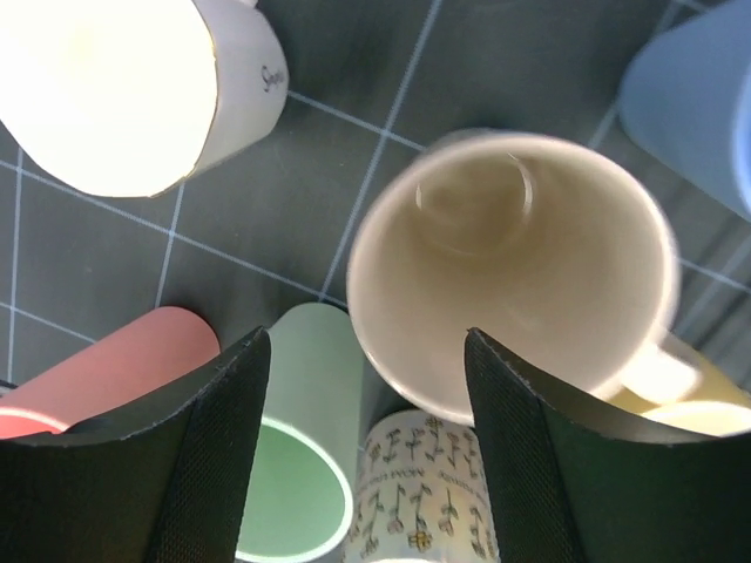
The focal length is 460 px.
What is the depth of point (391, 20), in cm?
23.1
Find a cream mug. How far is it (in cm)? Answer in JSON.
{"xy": [516, 258], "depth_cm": 23.7}
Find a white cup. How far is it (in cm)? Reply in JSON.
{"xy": [106, 82], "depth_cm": 14.8}
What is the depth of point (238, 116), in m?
0.168
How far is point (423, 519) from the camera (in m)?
0.234
